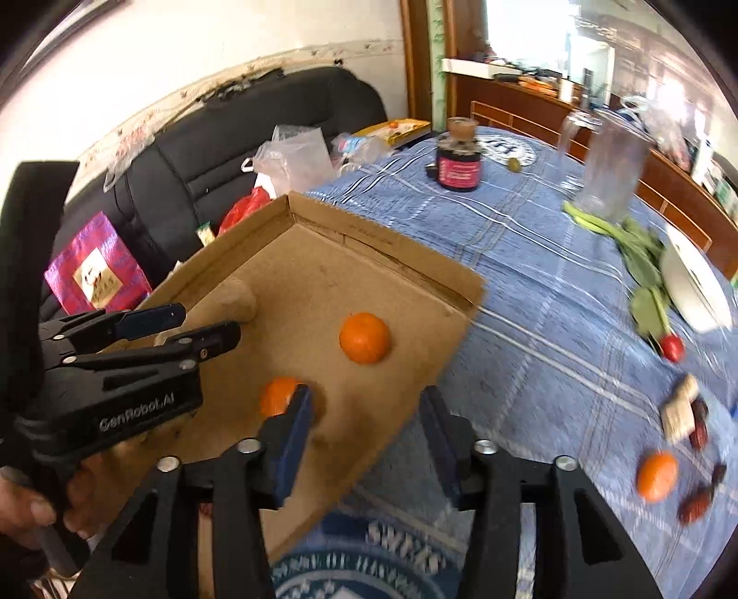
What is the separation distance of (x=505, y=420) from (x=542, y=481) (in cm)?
10.1

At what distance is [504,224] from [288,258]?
221 mm

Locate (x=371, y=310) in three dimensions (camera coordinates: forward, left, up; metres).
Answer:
(0.208, -0.005, 0.005)

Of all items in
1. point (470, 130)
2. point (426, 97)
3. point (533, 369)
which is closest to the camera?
point (533, 369)

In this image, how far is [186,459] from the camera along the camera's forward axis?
0.147 m

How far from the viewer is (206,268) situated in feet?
0.726

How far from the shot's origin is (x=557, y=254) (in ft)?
0.760

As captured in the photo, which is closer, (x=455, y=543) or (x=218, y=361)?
(x=455, y=543)

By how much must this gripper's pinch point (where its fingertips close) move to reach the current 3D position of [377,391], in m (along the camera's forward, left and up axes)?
(0.045, -0.007, -0.010)

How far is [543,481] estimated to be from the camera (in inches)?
2.42

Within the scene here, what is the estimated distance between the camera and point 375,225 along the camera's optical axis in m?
0.207

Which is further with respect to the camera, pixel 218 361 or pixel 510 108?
pixel 510 108

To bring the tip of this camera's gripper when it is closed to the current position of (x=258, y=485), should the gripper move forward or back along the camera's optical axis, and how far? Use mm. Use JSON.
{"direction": "back", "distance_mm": 64}

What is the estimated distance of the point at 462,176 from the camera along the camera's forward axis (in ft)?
0.943

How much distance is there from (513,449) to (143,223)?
1.058 metres

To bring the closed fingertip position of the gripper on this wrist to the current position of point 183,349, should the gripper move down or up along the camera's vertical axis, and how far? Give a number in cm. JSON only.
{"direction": "up", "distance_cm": 2.2}

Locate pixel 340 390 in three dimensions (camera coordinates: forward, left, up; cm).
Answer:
(17.5, 1.6, -4.6)

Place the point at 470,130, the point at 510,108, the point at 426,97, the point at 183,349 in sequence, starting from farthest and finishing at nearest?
the point at 426,97 > the point at 510,108 > the point at 470,130 > the point at 183,349

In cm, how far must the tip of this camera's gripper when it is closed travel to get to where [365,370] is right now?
5.3

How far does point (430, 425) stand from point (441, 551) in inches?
3.74

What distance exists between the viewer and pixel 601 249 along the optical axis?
229 mm

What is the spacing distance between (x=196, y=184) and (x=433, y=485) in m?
1.005

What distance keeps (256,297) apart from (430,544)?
21.7 cm

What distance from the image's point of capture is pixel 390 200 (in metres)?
0.289

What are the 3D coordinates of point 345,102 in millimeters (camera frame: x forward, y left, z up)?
(887, 75, 855)

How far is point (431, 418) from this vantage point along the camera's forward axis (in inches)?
3.76
